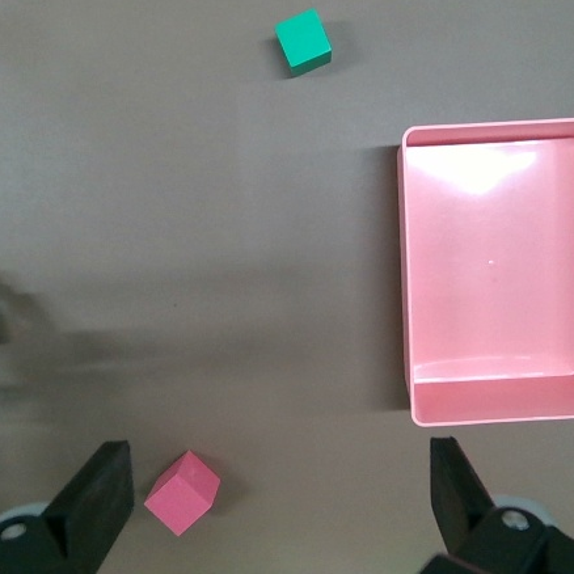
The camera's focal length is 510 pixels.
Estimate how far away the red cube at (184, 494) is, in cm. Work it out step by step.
Actual span ≈ 7.3 cm
Edges: (162, 472), (203, 513)
Apparent span = √((203 - 162)² + (513 - 472)²) = 58 px
Distance = focal length × actual span / apparent span = 510 × 7.3 / 58 = 64.2 cm
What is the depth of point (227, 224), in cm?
63.0
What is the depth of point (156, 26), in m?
0.599
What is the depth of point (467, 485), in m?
0.119
